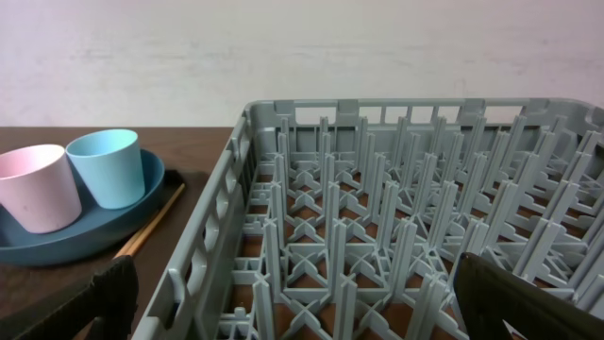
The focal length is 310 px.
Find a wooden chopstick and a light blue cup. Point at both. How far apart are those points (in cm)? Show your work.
Wooden chopstick: pixel (139, 237), depth: about 33.6 cm
Light blue cup: pixel (109, 157), depth: about 33.6 cm
Offset in the image plane: about 9.4 cm
Depth offset = 33.6 - 33.6 = 0.0 cm
Total distance = sqrt(offset in the image plane^2 + depth offset^2) = sqrt(9.4^2 + 0.0^2) = 9.4 cm
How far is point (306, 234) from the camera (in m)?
0.350
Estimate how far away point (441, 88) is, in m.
0.563
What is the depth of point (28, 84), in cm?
59.8
